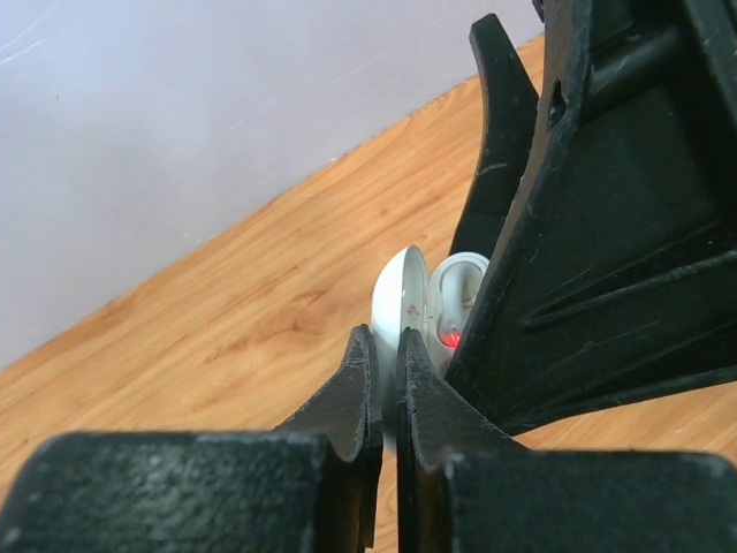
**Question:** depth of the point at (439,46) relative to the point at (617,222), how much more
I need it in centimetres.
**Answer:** 41.9 centimetres

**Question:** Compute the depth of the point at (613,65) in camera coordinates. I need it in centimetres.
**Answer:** 8.6 centimetres

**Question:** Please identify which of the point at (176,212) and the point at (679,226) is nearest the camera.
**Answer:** the point at (679,226)

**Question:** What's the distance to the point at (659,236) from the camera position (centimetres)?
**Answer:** 9.8 centimetres

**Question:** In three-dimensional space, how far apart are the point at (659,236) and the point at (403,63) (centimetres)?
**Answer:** 46.4 centimetres

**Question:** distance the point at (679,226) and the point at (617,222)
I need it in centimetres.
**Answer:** 1.2 centimetres

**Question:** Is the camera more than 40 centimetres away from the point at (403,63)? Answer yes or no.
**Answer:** yes

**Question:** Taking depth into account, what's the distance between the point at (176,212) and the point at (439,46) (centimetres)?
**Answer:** 31.7 centimetres

